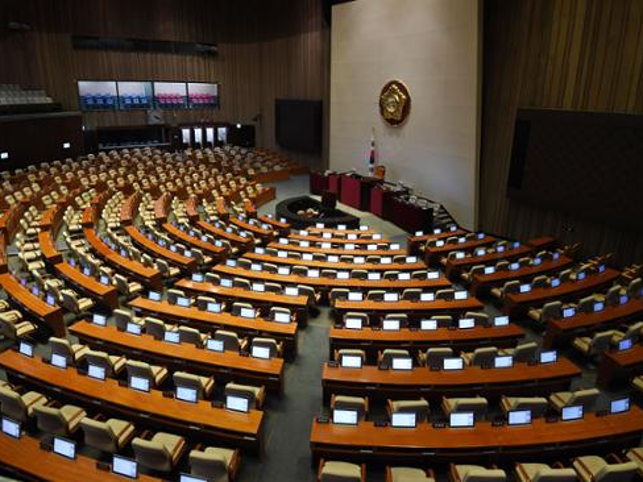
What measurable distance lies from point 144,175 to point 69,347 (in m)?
17.0

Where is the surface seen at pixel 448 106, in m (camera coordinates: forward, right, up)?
(18.44, 4.79, 5.09)

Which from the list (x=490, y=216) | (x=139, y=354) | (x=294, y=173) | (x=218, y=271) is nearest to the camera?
(x=139, y=354)

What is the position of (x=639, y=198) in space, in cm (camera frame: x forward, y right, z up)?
(1291, 832, 112)

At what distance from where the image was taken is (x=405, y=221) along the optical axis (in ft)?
60.1

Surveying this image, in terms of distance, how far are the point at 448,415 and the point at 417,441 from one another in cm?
112

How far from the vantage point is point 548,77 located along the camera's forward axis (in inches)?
592

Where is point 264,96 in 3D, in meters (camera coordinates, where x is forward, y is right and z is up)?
(32.70, -3.88, 9.74)

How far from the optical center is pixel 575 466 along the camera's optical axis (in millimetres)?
6075

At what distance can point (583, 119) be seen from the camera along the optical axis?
14.0m

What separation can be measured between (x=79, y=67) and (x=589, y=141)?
26496 millimetres

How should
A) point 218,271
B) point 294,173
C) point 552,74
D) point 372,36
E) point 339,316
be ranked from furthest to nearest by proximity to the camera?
point 294,173, point 372,36, point 552,74, point 218,271, point 339,316

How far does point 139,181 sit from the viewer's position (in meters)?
22.7

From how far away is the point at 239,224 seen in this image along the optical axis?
55.5 ft

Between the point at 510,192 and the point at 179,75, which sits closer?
the point at 510,192

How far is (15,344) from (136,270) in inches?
127

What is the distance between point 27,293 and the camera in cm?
1021

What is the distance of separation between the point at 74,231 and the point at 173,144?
16.9 m

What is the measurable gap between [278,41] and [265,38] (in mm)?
1594

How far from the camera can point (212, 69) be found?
105ft

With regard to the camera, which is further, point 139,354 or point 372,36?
point 372,36

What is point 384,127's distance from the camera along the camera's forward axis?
863 inches

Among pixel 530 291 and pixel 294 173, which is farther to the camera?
pixel 294 173
